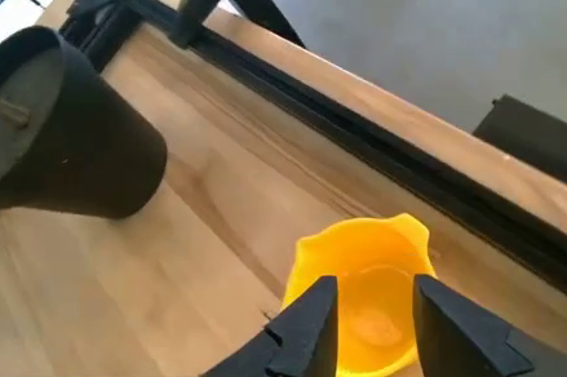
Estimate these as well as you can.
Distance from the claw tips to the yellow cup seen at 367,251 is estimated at 10.1 cm.
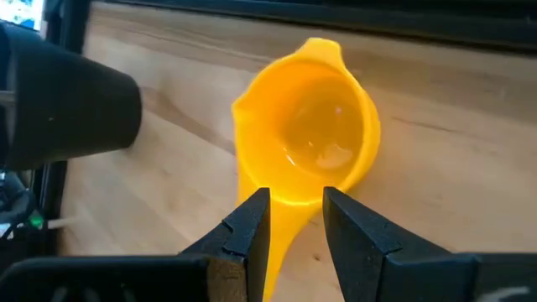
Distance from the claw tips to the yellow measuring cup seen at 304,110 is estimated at 6.6 cm.
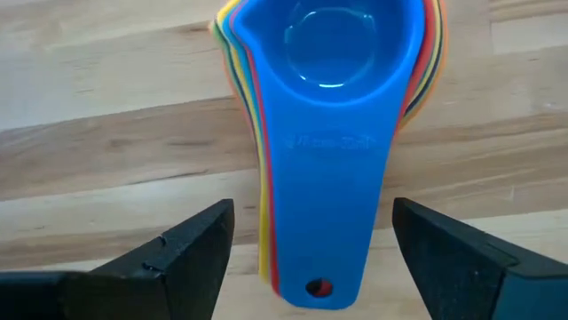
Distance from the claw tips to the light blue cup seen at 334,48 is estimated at 6.0 cm.
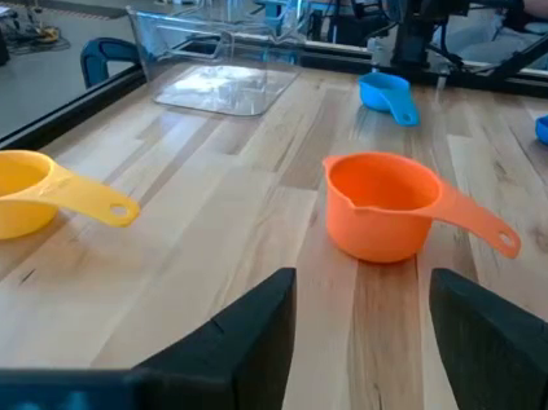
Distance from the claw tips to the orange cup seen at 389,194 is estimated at 23.9 cm.
